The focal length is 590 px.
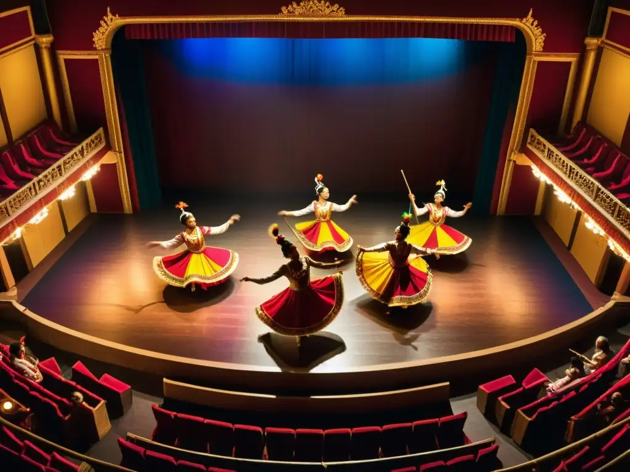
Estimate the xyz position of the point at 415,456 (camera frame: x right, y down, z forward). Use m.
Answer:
(0.91, 2.00, 5.31)

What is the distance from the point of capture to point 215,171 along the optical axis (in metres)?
10.4

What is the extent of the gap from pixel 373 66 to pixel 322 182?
2.24 metres

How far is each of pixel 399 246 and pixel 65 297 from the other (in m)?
4.46

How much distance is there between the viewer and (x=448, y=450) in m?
5.31

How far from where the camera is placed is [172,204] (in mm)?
10219

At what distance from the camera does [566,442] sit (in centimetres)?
605

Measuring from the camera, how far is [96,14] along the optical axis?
832 centimetres

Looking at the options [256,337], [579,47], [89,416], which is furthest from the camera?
[579,47]

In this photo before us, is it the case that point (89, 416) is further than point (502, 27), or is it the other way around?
point (502, 27)

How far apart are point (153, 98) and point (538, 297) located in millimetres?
6768

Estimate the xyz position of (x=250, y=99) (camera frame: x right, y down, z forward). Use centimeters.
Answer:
(-108, -228, 977)

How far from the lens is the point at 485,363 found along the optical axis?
6.74 m

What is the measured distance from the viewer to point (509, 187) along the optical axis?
9586 mm

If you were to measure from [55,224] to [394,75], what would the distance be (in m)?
5.83

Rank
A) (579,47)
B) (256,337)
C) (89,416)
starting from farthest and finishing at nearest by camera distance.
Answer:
(579,47) > (256,337) > (89,416)

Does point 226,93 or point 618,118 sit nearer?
point 618,118

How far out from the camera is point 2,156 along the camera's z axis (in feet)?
24.6

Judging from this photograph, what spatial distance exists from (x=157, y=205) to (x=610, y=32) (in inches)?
294

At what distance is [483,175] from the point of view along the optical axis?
973 cm

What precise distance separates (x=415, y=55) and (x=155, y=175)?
15.7 ft

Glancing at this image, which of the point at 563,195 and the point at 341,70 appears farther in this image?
the point at 341,70

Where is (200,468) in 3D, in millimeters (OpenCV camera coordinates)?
(-1021, 2084, 5242)
